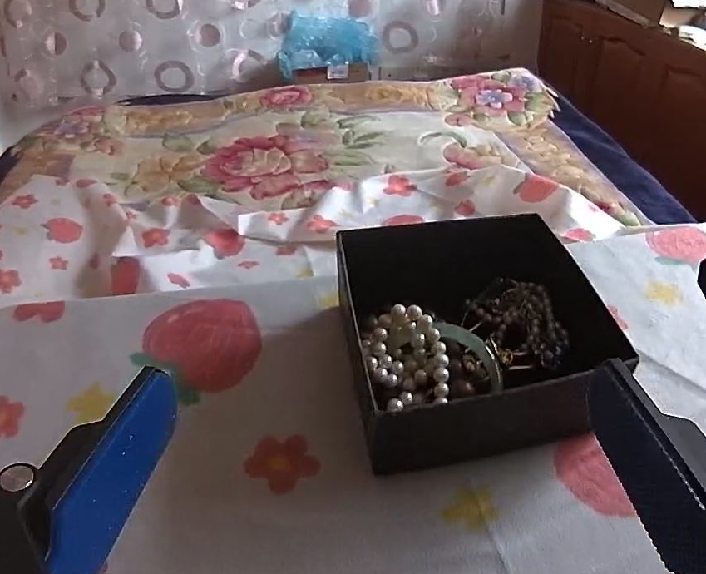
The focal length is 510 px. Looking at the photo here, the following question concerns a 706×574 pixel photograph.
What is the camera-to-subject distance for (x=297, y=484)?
0.23 m

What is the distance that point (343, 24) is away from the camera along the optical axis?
1.84 metres

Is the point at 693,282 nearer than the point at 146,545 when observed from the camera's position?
No

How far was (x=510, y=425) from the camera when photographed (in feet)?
0.72

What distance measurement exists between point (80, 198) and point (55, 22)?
1.27m

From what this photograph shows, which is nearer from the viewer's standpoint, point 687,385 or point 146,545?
point 146,545

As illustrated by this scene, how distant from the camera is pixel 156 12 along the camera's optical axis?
1659 millimetres

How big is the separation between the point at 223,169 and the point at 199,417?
86.4cm

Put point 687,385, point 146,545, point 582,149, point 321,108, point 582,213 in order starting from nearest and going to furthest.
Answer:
point 146,545
point 687,385
point 582,213
point 582,149
point 321,108

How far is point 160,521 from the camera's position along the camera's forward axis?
0.708 ft

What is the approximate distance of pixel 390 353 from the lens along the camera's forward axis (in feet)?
0.87

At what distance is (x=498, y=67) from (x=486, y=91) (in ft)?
2.98

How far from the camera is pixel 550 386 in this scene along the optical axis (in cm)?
20.5

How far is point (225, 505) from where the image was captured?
225 mm

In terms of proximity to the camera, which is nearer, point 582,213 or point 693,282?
point 693,282

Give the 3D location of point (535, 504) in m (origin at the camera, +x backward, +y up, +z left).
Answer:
(-0.220, -0.107, -0.085)

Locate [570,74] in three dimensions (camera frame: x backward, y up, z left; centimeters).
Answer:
(-187.7, 87.7, -91.2)

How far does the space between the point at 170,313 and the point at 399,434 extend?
185 mm

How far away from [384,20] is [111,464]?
2.11m

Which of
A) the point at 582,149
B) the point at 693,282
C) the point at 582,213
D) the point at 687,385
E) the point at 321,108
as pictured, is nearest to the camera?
the point at 687,385

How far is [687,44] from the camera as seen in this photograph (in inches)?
47.68

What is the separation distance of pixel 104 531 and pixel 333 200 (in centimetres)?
85.3

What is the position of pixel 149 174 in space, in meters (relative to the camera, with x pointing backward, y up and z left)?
(-1.028, 0.233, 0.444)
